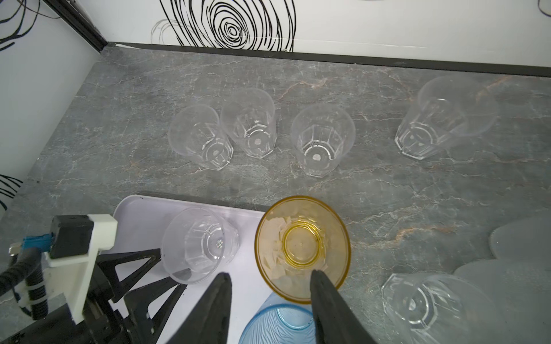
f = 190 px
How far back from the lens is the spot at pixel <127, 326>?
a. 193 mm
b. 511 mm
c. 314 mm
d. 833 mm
a. 193 mm
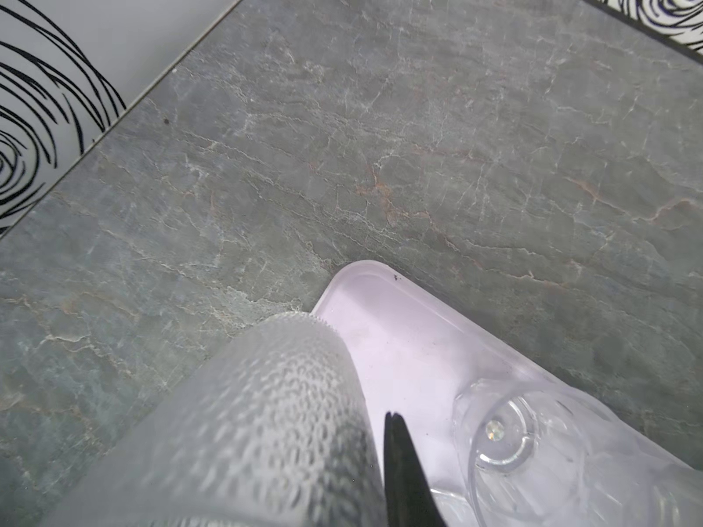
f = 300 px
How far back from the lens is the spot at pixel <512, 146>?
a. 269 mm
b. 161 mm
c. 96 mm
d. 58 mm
a. 269 mm
